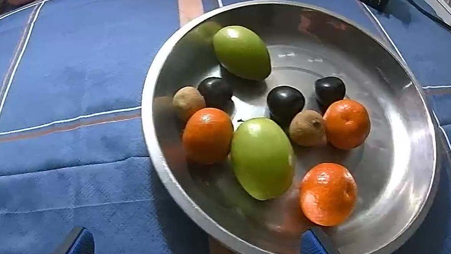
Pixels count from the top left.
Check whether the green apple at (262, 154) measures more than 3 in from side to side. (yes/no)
No
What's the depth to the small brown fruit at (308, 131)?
7.1 in
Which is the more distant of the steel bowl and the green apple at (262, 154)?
The steel bowl
